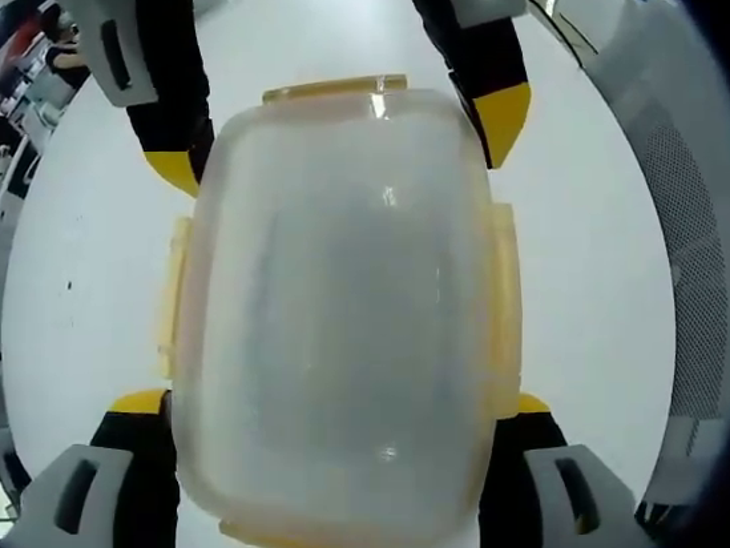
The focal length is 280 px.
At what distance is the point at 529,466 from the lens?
0.178 feet

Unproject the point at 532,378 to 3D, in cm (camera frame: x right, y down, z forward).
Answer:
(9.2, 5.7, 12.6)

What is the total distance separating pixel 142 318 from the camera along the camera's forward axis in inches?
6.57

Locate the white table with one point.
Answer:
(83, 272)

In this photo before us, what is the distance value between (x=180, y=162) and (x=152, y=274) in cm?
13.7

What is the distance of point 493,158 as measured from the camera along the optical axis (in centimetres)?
9.1

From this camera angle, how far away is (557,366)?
4.92 inches

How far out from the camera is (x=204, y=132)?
3.30 inches

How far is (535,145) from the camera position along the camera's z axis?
6.06 inches

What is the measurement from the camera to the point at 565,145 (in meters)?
0.151

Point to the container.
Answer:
[346,325]

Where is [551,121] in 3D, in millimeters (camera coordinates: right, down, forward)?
(145, -112, 156)

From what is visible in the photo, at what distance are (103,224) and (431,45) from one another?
379 millimetres

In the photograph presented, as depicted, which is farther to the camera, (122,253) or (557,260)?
(122,253)

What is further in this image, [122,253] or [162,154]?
[122,253]

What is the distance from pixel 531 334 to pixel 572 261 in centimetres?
5.3

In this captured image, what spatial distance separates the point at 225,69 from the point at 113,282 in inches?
9.91

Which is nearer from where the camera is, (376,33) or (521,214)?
(521,214)

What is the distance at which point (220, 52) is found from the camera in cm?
23.7
